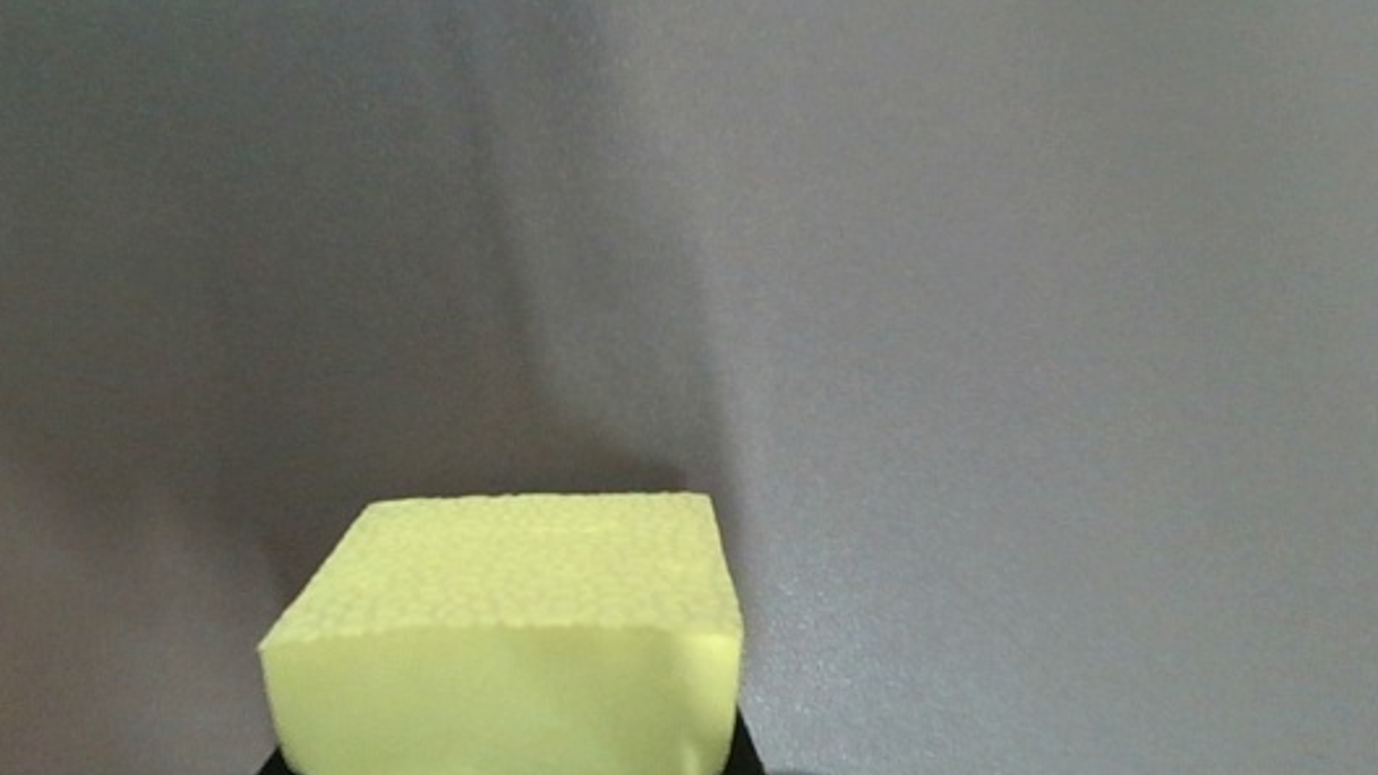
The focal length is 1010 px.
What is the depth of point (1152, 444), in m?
0.186
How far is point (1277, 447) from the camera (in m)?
0.187
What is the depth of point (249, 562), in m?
0.182
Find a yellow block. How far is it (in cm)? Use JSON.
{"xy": [502, 674], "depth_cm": 12.2}
